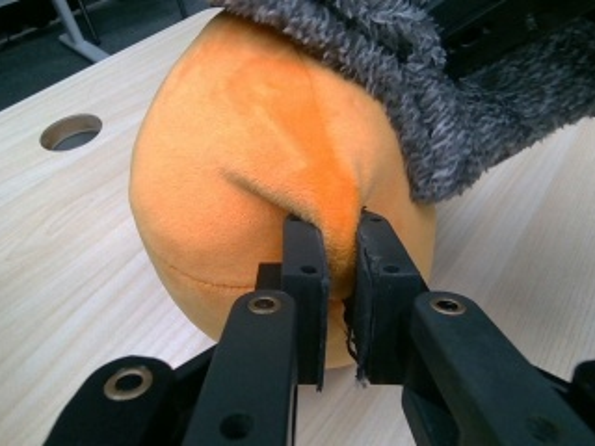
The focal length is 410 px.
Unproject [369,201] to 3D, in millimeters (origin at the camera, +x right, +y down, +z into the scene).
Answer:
(18, -5, 101)

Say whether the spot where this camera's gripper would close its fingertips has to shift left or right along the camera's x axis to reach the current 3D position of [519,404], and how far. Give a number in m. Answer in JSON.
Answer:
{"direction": "right", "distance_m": 0.018}

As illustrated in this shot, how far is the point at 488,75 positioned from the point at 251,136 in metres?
0.08

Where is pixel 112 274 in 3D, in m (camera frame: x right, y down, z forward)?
(-0.109, 0.030, 0.236)

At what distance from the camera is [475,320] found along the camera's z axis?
0.217ft

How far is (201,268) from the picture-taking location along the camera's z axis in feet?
0.34

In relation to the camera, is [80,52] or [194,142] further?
[80,52]

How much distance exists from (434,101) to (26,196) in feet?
0.93

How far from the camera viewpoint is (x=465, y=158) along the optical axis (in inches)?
5.11

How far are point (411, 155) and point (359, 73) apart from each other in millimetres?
30

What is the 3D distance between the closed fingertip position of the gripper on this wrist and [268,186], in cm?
3.0

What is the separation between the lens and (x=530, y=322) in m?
0.20

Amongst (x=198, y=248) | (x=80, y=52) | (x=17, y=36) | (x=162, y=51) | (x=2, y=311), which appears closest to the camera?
(x=198, y=248)

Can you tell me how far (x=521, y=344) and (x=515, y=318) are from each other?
1.4 centimetres

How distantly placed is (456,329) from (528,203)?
0.23 metres

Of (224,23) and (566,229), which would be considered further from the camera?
(566,229)

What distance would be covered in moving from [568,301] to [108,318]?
24.4 cm

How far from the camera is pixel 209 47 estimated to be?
0.366ft

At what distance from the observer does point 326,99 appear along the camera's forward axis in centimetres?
11.3

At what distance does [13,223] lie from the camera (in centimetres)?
26.6

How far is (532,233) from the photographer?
0.24m

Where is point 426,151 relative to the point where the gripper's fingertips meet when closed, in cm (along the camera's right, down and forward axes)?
(3.1, -3.0, 1.5)

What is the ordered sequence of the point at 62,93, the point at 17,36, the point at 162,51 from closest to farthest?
the point at 62,93 → the point at 162,51 → the point at 17,36

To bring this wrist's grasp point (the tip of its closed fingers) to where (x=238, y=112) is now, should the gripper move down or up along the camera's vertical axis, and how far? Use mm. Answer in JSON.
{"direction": "up", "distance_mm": 36}

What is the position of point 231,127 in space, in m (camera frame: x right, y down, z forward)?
(-0.016, -0.024, 0.099)

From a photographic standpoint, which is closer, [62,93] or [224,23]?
[224,23]

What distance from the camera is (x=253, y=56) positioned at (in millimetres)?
105
